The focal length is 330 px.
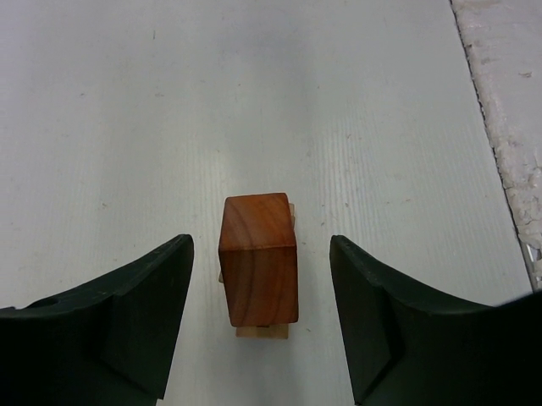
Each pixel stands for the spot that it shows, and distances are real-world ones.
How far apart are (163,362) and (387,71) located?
10.98 inches

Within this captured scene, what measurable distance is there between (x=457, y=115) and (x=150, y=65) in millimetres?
266

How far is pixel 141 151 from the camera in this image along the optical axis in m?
0.26

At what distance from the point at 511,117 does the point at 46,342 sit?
13.23 inches

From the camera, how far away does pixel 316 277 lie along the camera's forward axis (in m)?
0.24

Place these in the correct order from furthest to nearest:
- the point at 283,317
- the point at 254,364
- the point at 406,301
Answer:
the point at 254,364 > the point at 283,317 > the point at 406,301

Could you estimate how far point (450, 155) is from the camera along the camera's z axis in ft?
0.87

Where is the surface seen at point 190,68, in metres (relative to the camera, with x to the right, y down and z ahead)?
(-0.074, -0.118, 0.284)

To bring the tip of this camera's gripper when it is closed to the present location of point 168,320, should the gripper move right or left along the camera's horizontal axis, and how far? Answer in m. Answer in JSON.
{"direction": "left", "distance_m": 0.030}

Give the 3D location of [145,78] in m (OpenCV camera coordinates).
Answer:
(-0.112, -0.109, 0.281)

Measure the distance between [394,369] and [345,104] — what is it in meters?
0.24

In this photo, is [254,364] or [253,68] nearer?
[254,364]

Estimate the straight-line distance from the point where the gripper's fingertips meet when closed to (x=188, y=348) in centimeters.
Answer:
11.5

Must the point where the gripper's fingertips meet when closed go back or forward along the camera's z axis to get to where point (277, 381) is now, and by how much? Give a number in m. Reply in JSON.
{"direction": "forward", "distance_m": 0.068}

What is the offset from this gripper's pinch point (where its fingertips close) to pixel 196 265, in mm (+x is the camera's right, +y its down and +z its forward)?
(-49, 19, 89)

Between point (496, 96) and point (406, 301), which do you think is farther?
point (496, 96)

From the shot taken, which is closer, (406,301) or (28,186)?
(406,301)

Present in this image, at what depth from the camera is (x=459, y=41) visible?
0.972 feet

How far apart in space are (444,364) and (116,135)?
275 mm

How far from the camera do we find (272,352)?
0.727 ft

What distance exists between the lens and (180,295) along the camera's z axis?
13.1 centimetres

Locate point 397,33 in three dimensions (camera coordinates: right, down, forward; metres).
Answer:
(0.110, -0.157, 0.297)

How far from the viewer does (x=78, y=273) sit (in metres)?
0.23

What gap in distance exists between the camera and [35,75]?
0.918 feet

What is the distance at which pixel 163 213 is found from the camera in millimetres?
248

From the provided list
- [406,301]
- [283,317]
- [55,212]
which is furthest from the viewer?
[55,212]

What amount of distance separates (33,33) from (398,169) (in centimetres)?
33.9
